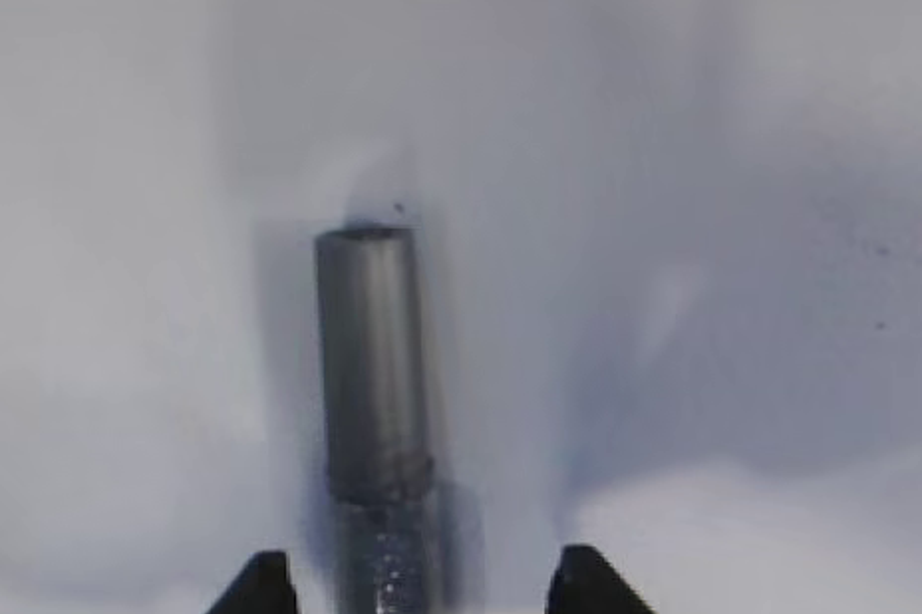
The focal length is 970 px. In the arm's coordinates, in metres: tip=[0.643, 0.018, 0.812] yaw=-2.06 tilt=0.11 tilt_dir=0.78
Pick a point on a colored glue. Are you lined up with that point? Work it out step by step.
Colored glue: at (382, 607)
Going straight down, the gripper lands at: (418, 562)
Gap right in the picture ≈ -0.004 m
Gap up in the picture ≈ -0.007 m
Picture right, in the arm's axes = (cos(yaw), sin(yaw)) = (cos(-2.06), sin(-2.06)) = (-0.470, -0.883)
Picture up, in the arm's axes = (-sin(yaw), cos(yaw)) = (0.883, -0.470)
Move = gap right × picture right + gap up × picture up = -0.004 × (-0.470, -0.883) + (-0.007) × (0.883, -0.470) = (-0.004, 0.007) m
Goal = tip + move = (0.643, 0.018) + (-0.004, 0.007) = (0.639, 0.025) m
Distance to move = √((-0.004)² + 0.007²) = 0.008 m
Lined up (within 0.02 m)? 0.008 < 0.02, so yes
